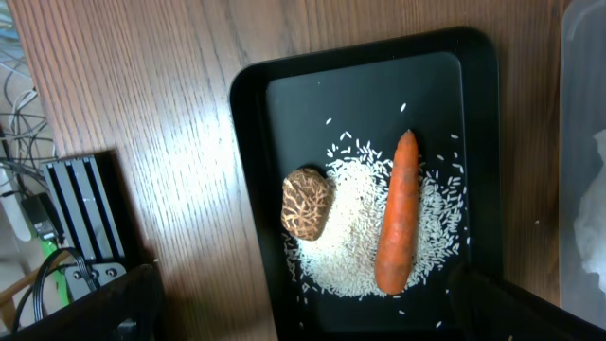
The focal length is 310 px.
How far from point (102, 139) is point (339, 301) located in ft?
0.914

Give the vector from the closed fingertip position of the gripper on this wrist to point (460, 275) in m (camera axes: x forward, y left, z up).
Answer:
(-0.005, -0.047, 0.003)

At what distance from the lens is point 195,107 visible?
0.902ft

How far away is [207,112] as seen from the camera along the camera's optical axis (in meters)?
0.275

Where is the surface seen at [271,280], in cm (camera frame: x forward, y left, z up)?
(27.0, 3.0, -9.6)

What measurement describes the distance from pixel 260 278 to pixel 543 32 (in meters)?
0.317

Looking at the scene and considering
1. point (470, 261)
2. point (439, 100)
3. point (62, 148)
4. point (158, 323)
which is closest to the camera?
point (439, 100)

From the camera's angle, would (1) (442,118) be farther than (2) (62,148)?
No

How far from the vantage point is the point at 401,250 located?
0.252 meters

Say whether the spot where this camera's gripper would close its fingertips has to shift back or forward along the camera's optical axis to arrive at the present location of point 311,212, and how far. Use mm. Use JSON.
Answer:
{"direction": "forward", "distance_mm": 161}

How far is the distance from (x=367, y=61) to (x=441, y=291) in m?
0.216

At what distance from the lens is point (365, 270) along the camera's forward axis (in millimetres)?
284

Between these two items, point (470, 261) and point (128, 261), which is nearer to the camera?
point (470, 261)

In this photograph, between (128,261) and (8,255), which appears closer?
(128,261)

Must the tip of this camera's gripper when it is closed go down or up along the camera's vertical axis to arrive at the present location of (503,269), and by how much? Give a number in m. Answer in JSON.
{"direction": "down", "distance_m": 0.041}

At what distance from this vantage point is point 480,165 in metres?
0.235

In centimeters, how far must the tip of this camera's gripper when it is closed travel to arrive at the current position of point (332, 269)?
20.5

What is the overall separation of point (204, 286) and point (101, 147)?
0.173 metres

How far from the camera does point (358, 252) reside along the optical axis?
0.279 meters

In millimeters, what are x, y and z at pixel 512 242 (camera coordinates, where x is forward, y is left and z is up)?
(265, -180, -62)

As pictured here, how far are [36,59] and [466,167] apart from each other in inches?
15.68

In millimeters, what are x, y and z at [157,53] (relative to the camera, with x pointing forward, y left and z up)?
(268, 130, 103)

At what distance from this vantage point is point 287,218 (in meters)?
0.264

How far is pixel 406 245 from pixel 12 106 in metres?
1.376

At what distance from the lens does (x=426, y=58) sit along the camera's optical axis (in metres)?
0.237

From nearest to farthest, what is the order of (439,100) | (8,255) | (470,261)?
(439,100) → (470,261) → (8,255)

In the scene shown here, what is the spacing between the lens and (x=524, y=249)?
0.265 meters
